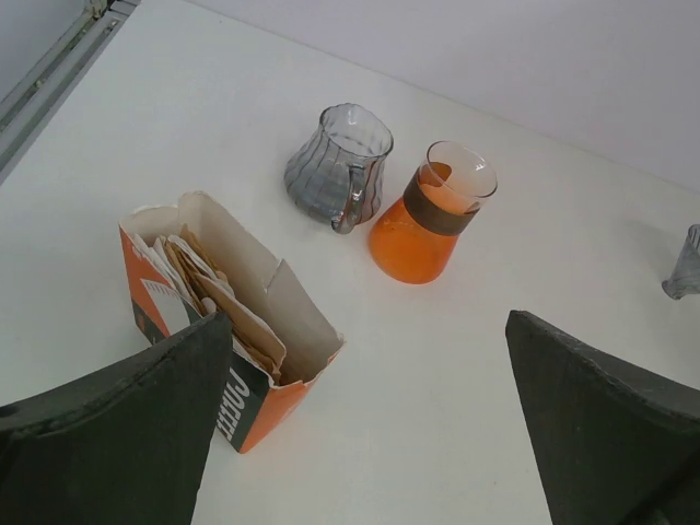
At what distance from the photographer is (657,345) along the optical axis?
568 mm

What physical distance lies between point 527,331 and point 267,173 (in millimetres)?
434

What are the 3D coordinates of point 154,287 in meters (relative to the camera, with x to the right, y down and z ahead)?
(-0.117, 0.015, 0.289)

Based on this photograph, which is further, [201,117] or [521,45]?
[521,45]

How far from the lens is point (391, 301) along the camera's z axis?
473 millimetres

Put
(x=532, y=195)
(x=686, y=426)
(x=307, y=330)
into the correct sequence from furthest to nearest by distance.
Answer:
(x=532, y=195) > (x=307, y=330) > (x=686, y=426)

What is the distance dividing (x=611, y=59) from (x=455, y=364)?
55.1cm

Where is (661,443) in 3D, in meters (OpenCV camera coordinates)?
(0.047, 0.027, 0.068)

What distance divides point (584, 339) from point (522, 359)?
1.512ft

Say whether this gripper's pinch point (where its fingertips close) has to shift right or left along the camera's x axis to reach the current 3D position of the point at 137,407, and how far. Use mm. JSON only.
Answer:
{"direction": "left", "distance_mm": 47}

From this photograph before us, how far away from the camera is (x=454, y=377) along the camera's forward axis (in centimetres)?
44.3

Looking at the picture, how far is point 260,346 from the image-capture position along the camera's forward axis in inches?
10.31

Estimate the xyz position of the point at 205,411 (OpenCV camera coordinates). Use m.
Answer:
(-0.038, 0.040, 0.126)

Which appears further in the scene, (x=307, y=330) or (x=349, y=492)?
(x=349, y=492)

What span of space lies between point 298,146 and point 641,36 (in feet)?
1.73

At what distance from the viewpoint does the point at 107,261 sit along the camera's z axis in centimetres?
40.2

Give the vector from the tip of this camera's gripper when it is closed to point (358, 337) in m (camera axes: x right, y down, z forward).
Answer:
(0.002, 0.051, 0.286)

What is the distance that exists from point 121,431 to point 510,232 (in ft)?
1.90

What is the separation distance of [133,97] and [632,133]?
0.77 meters

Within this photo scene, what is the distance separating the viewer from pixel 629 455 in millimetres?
76

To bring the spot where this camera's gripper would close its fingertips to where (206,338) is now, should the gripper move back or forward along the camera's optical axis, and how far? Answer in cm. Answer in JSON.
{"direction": "back", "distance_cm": 2.1}

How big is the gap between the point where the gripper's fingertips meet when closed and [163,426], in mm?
68

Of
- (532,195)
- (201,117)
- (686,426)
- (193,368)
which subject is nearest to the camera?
(686,426)

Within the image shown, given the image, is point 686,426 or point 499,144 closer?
point 686,426

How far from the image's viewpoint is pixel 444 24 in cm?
66.4

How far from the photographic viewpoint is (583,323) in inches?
21.49

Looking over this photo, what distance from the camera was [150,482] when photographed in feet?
0.32
